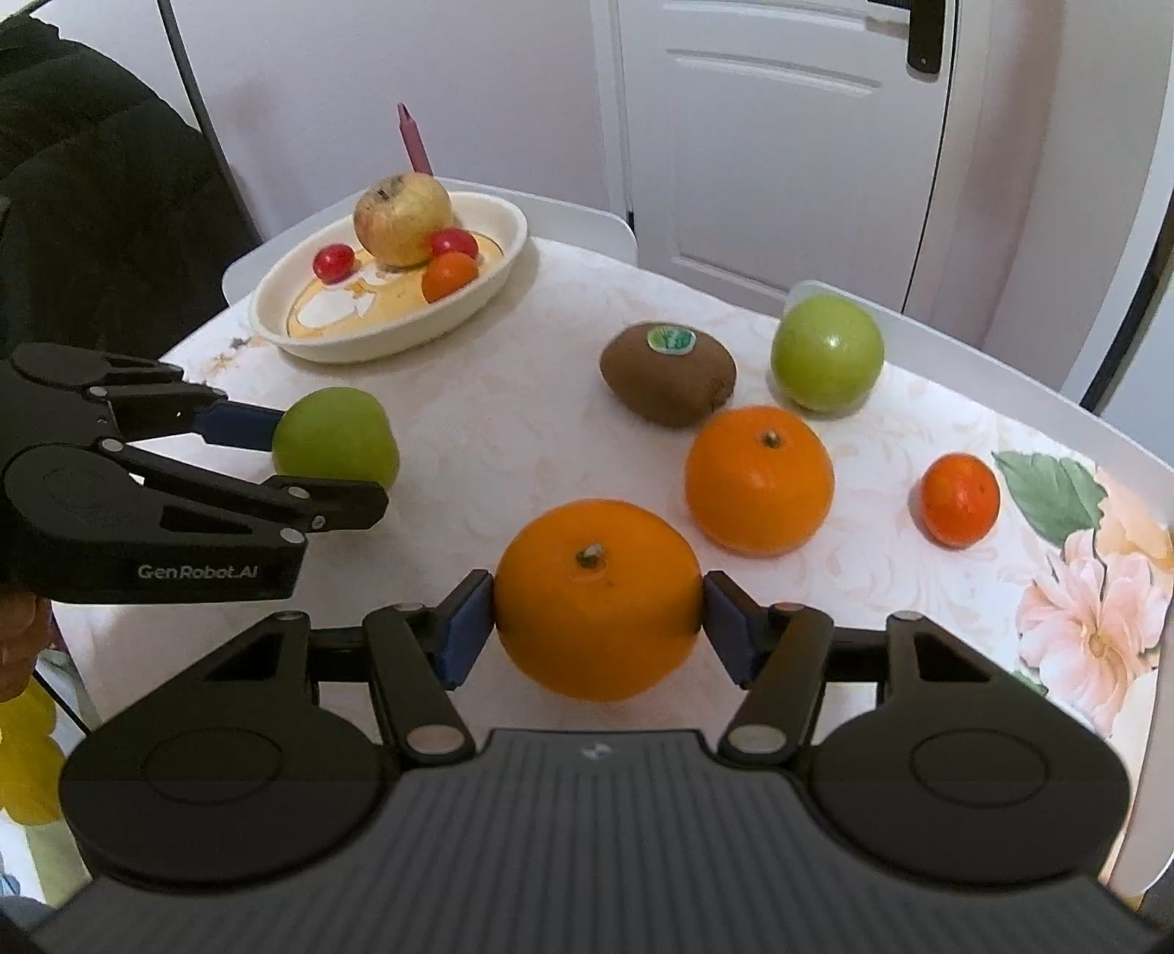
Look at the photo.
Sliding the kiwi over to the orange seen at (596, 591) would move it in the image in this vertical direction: down.
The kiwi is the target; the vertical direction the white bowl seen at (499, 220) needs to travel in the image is down.
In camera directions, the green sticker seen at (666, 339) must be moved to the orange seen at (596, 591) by 3.2 cm left, 8.2 cm down and 11.8 cm back.
